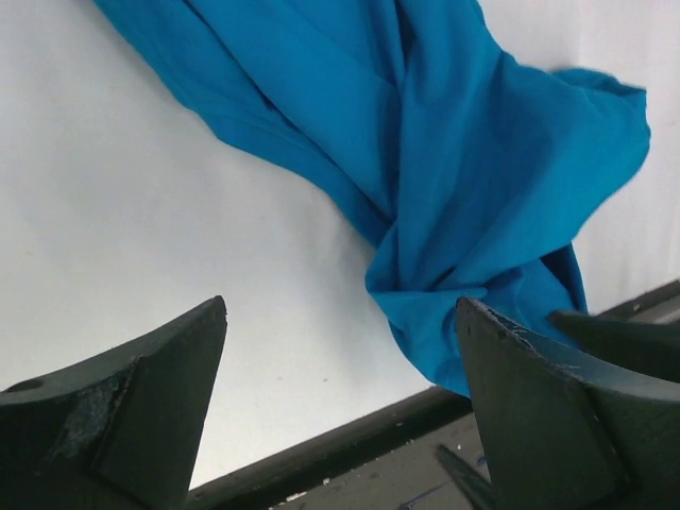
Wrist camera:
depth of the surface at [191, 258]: 23.7 cm
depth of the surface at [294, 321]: 27.3 cm
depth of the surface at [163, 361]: 9.7 cm
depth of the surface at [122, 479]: 7.9 cm
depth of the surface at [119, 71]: 20.2 cm
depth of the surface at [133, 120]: 20.9 cm
